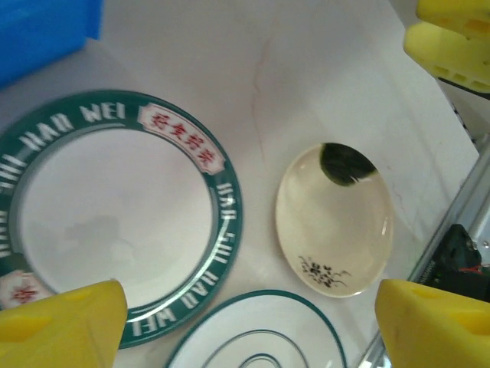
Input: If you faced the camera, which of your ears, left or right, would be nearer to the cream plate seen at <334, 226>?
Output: Left.
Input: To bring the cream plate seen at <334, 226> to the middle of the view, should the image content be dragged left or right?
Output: Left.
